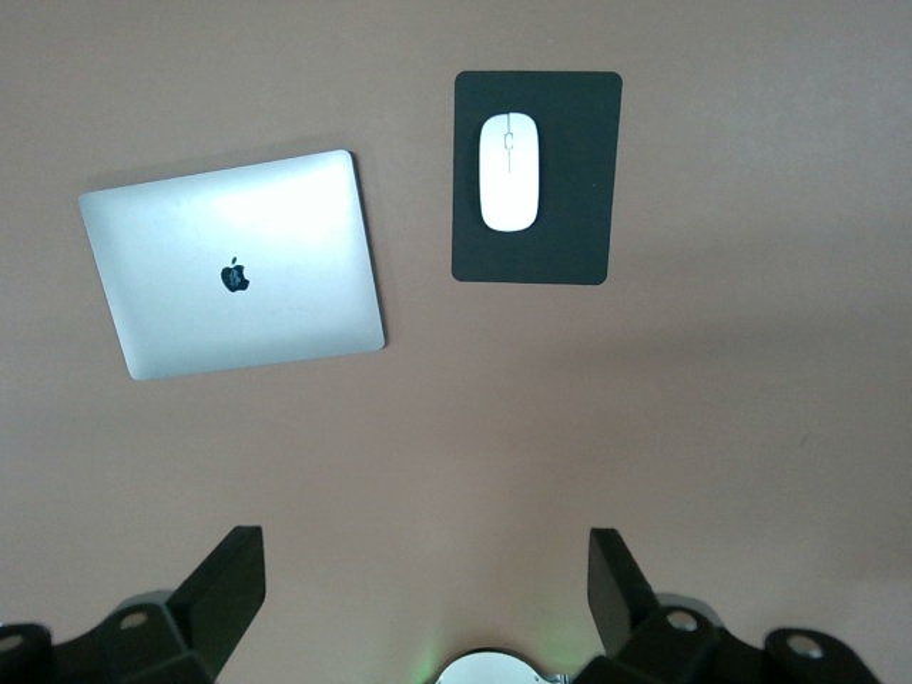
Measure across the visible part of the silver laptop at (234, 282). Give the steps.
Actual span ≈ 21.1 cm
Opposite edges: (215, 171), (248, 365)
Span in the image = √((248 − 215)² + (365 − 171)²) = 197 px
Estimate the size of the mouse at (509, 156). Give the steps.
Actual span ≈ 11.3 cm
Opposite edges: (509, 113), (509, 231)
Span in the image = 231 − 113 = 118 px
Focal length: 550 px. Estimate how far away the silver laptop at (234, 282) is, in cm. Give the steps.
Distance = focal length × actual span / span in the image = 550 × 21.1 / 197 = 58.9 cm
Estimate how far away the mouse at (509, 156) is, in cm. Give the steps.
Distance = focal length × actual span / span in the image = 550 × 11.3 / 118 = 52.7 cm
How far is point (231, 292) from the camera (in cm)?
60.5
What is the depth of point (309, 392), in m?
0.635
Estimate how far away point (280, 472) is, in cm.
66.3
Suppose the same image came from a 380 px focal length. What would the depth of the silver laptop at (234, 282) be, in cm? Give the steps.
Distance = focal length × actual span / span in the image = 380 × 21.1 / 197 = 40.7 cm
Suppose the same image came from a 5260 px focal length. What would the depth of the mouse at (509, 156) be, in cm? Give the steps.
Distance = focal length × actual span / span in the image = 5260 × 11.3 / 118 = 503.7 cm
